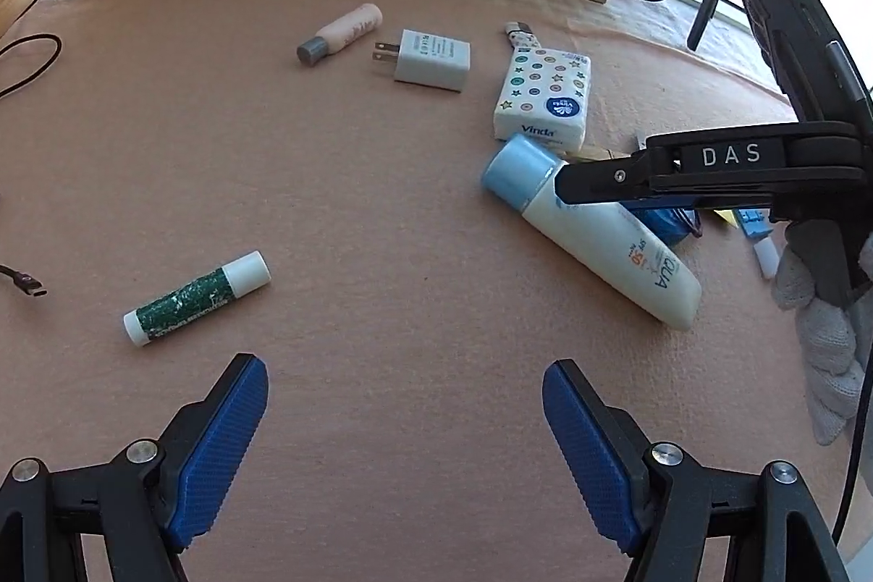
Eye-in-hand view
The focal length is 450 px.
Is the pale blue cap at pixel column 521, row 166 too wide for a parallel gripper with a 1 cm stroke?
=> yes
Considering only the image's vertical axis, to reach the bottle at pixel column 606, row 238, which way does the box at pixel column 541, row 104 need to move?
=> down
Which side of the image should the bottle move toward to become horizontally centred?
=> left
